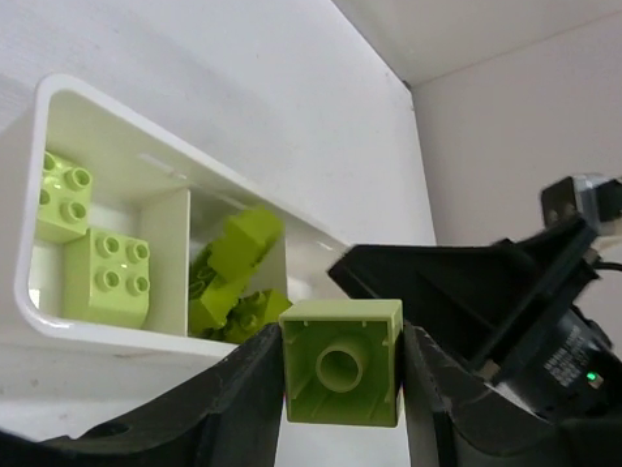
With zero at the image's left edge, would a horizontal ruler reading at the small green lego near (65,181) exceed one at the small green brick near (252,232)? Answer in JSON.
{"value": "no"}

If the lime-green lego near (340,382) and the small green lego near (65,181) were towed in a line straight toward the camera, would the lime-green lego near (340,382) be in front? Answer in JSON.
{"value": "yes"}

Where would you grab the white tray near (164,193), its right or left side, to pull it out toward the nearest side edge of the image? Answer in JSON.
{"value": "left"}

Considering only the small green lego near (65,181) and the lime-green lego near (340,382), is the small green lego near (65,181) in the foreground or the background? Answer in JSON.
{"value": "the background"}

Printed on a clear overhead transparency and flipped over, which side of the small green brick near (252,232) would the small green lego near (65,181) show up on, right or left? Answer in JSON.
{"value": "right"}

